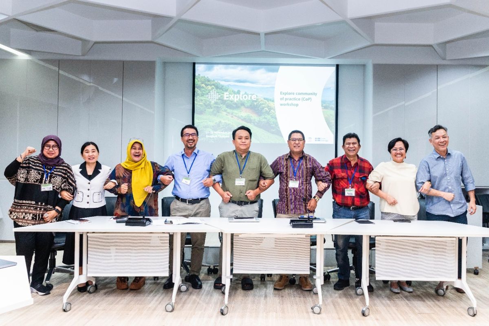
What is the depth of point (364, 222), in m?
3.57
